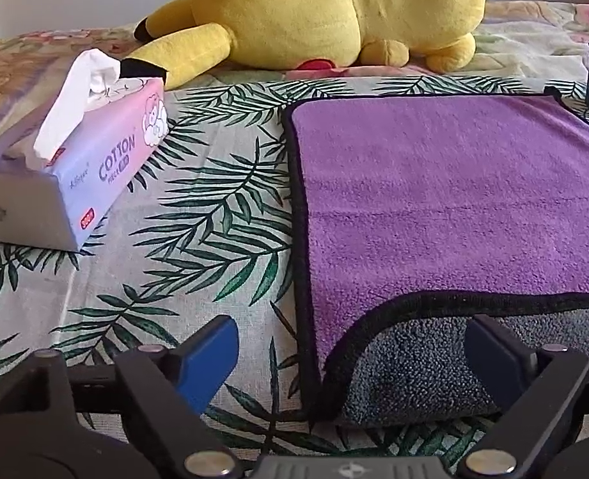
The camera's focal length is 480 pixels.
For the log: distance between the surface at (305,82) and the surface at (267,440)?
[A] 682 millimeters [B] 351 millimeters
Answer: B
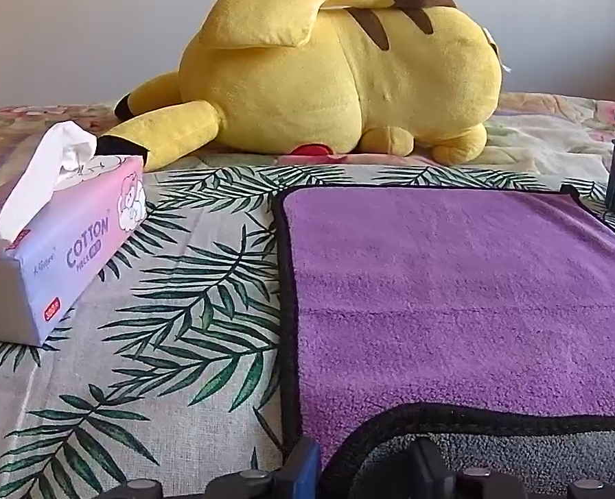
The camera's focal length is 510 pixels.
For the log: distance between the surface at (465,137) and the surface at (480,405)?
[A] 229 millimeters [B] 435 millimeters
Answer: B
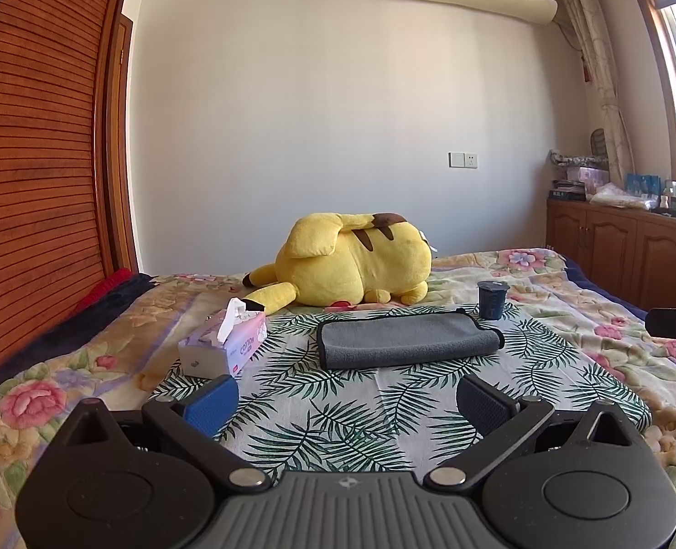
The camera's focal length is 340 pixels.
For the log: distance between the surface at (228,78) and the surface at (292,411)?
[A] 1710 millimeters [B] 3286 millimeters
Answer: A
